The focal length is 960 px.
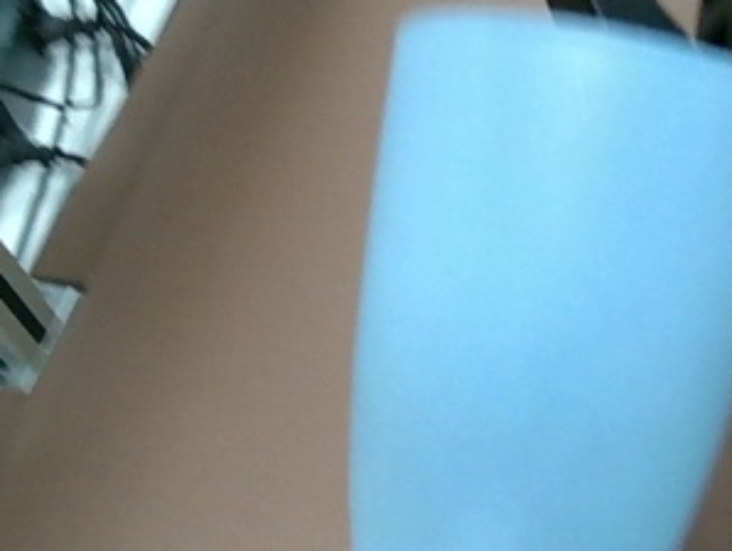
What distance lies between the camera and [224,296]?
59.3cm

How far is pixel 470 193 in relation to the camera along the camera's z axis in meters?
0.16

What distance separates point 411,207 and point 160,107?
1.800 feet

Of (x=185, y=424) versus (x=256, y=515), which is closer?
(x=256, y=515)

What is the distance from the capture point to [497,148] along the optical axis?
0.16 meters

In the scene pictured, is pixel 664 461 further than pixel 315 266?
No

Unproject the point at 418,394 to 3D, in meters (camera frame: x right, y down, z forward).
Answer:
(0.010, 0.022, 0.173)

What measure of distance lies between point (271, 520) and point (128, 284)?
0.18 metres

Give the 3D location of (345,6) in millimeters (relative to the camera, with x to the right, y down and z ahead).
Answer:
(-14, -203, 727)

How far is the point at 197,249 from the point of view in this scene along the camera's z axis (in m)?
0.61

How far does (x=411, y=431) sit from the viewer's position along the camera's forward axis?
17.6 cm

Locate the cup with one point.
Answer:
[546,335]

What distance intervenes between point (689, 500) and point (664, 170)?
0.07 meters

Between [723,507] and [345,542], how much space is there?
19.9 cm

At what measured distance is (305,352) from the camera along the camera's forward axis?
0.56 meters

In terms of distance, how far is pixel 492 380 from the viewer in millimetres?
164

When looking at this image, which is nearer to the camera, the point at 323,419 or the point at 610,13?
the point at 610,13

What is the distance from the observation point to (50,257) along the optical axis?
2.058 ft
